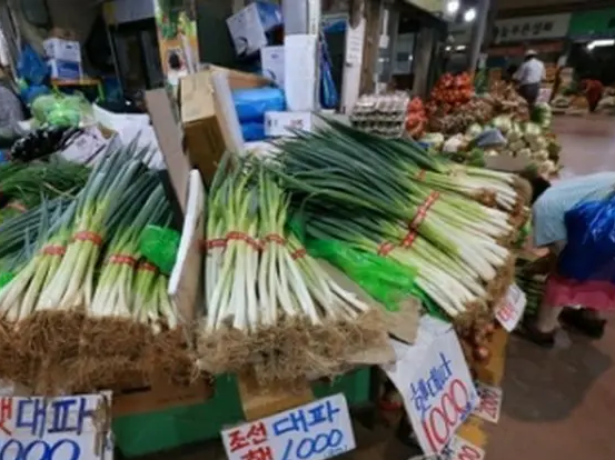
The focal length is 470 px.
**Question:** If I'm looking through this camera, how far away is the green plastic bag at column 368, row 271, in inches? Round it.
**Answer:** Roughly 45 inches

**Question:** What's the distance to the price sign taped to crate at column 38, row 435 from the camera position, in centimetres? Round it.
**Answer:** Roughly 106 centimetres

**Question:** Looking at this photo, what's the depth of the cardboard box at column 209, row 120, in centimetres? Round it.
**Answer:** Roughly 140 centimetres

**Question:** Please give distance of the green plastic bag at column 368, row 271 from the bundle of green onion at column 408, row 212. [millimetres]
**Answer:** Roughly 267 millimetres

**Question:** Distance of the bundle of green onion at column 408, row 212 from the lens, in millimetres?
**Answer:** Roughly 1312 millimetres

